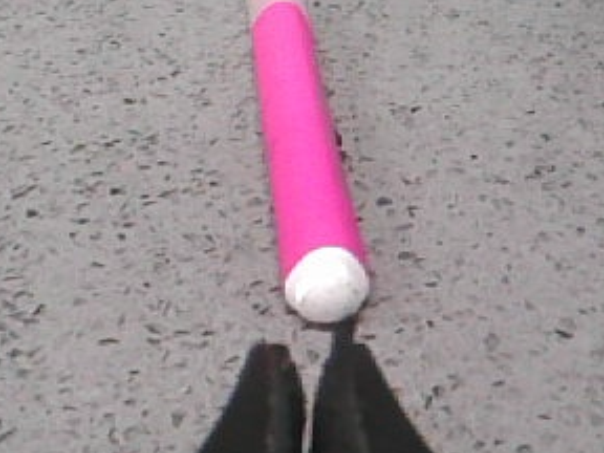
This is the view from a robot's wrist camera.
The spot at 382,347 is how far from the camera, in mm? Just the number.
186
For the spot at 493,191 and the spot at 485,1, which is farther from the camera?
spot at 485,1
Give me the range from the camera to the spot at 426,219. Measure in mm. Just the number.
212
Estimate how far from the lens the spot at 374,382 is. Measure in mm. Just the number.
104
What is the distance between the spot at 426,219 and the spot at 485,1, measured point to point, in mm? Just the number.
98
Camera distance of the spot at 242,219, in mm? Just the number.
212
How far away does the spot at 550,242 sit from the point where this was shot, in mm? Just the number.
207
